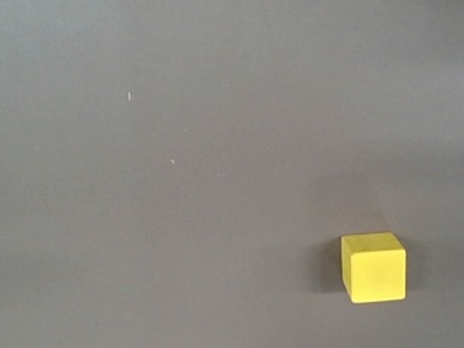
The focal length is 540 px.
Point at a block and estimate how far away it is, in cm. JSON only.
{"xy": [375, 266], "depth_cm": 47.8}
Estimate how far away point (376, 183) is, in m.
0.502
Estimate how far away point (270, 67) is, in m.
0.465
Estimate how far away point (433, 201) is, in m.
0.509
